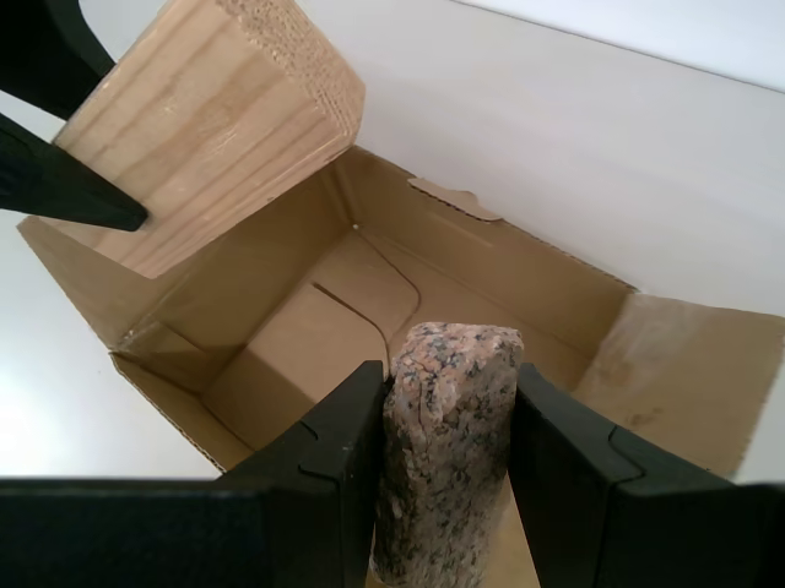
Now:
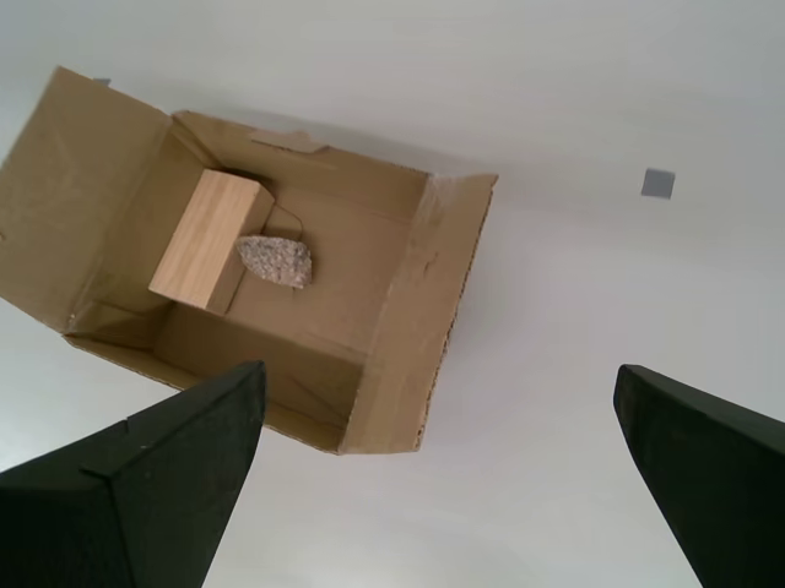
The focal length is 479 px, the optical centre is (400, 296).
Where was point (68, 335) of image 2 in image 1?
[116, 353]
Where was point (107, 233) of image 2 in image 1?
[205, 247]
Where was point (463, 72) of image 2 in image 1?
[651, 181]
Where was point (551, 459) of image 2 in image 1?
out of view
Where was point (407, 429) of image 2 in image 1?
out of view
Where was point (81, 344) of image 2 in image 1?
[125, 369]
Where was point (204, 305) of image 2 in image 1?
[282, 364]
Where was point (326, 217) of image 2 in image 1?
[452, 300]
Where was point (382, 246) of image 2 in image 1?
hidden
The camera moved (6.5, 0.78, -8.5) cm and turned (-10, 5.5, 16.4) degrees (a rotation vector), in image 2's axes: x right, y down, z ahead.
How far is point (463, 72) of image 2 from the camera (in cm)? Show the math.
Same point in image 1: (651, 181)
Lens distortion: small
Without the rotation = (651, 181) rotated by (10, -5.5, -16.4) degrees = (556, 32)
Disparity in x = 556 − 463 = 93 px
Pixels from centre = 556 − 400 = 156 px
Depth = (focal length × move right − pixels from centre × move ahead) ÷ disparity = (479 × 6.5 − 156 × (-8.5)) ÷ 93 = (3113.5 − (-1326)) ÷ 93 = 4439.5 ÷ 93 = 47.7 cm
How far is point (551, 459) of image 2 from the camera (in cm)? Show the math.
Same point in image 1: out of view, so can't triangulate
Estimated depth ≈ 38.0 cm
